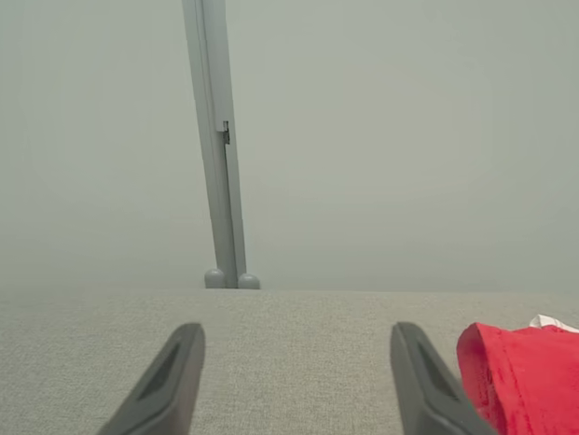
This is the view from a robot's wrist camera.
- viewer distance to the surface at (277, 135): 0.756 m
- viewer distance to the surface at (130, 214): 0.838 m
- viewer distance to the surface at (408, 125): 0.731 m
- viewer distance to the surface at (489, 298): 0.505 m
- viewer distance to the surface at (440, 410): 0.078 m
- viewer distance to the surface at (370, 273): 0.820 m
